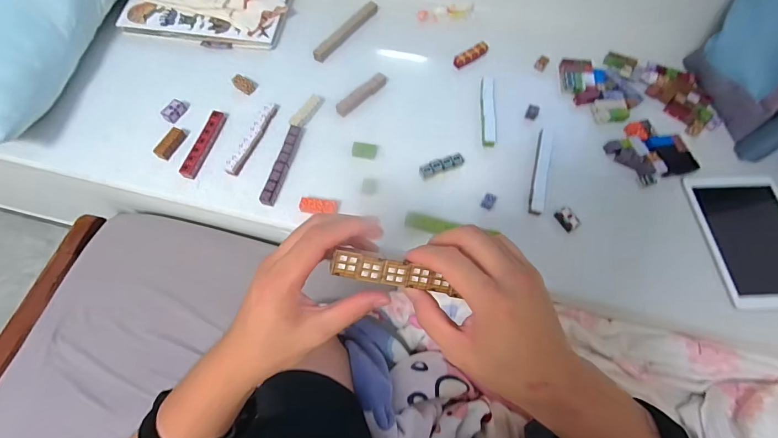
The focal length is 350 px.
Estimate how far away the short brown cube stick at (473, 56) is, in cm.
76.1
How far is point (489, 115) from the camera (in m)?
0.694
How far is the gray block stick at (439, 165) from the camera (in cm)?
65.0
